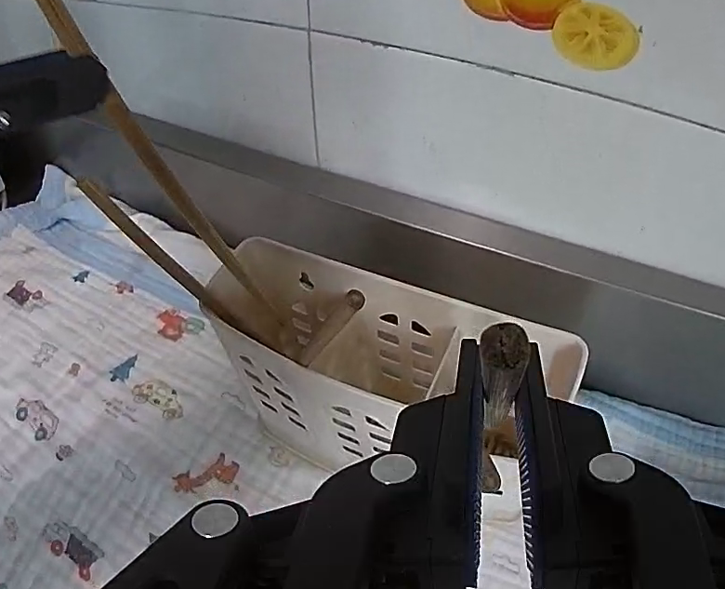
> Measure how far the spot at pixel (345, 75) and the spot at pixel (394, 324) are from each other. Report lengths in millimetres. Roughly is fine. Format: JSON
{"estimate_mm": 158}
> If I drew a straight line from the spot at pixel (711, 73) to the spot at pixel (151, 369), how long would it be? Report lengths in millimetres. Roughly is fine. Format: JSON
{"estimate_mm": 436}
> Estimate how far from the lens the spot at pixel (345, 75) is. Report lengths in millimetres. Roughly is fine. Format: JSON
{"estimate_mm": 345}
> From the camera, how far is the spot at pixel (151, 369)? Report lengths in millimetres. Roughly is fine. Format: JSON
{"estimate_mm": 439}
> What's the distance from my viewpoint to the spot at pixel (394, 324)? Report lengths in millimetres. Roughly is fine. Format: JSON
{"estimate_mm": 323}
